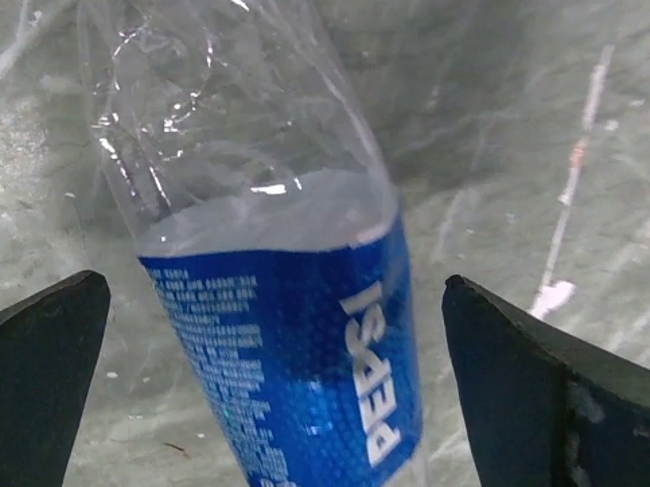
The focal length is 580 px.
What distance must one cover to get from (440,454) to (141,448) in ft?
0.40

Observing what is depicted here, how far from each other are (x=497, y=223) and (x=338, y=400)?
0.270 feet

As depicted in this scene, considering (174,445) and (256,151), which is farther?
(174,445)

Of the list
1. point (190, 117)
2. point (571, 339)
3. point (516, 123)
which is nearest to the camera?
point (571, 339)

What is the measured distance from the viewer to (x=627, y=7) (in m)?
0.15

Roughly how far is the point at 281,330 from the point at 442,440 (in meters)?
0.14

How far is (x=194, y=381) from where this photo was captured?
200mm

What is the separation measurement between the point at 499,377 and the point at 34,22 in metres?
0.12

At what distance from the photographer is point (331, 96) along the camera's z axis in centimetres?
15.1

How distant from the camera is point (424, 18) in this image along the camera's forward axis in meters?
0.14

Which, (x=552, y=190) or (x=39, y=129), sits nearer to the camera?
(x=39, y=129)

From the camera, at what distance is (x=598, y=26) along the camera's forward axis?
0.16m

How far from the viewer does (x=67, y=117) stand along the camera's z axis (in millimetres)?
140

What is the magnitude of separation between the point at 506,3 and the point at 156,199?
0.344 feet

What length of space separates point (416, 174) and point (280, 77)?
0.05m

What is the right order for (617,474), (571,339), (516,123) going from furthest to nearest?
(516,123), (571,339), (617,474)

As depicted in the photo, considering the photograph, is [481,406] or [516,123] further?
[516,123]

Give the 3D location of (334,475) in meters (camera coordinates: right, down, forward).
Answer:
(0.002, 0.058, 0.149)

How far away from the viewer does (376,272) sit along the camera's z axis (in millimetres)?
131

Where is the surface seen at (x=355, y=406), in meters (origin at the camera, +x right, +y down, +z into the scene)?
(0.007, 0.039, 0.142)

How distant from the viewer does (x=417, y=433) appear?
0.534ft

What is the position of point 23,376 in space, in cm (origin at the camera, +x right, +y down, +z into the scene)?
(-5.4, 2.4, 10.2)

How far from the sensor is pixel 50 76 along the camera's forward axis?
0.437 feet
